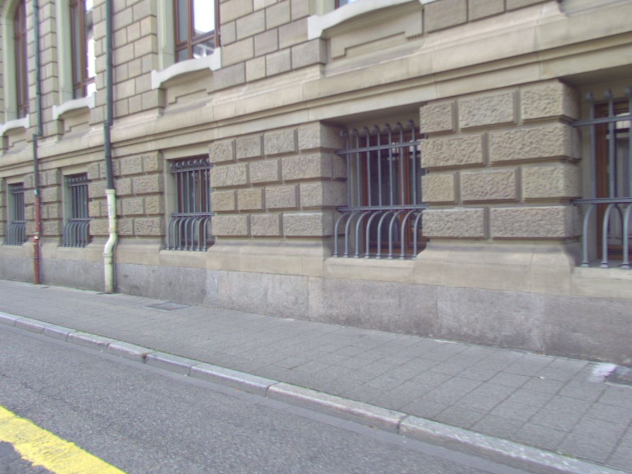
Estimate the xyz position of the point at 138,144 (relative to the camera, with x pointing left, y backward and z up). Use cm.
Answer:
(333, -1047, 170)

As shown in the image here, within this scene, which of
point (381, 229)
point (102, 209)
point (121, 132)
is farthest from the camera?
point (102, 209)

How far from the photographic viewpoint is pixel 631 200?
499 centimetres

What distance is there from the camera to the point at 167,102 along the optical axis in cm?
1014

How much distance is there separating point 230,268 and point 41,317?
133 inches

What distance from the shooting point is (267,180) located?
8.00 meters

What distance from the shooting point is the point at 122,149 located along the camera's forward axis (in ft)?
35.9

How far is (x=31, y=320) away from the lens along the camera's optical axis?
8931 millimetres

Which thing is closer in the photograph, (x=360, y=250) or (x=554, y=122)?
(x=554, y=122)

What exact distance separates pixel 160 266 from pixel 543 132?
23.3ft

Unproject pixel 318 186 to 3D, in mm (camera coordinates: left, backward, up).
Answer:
(-40, -7311, 670)

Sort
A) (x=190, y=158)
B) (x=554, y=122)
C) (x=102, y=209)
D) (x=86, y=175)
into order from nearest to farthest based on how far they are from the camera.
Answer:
1. (x=554, y=122)
2. (x=190, y=158)
3. (x=102, y=209)
4. (x=86, y=175)

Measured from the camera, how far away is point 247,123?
8.29 m

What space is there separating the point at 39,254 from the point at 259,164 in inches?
319

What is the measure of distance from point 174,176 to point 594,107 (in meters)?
7.34

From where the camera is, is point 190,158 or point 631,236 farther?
point 190,158

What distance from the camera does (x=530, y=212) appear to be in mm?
5265

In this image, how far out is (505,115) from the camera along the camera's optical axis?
5.38 m

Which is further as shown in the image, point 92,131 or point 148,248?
point 92,131

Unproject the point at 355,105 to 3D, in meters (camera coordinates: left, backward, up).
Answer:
(-0.51, -6.77, 1.62)

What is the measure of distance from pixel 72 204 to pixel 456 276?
10.3m

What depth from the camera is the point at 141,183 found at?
10460mm

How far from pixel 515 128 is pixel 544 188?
67cm
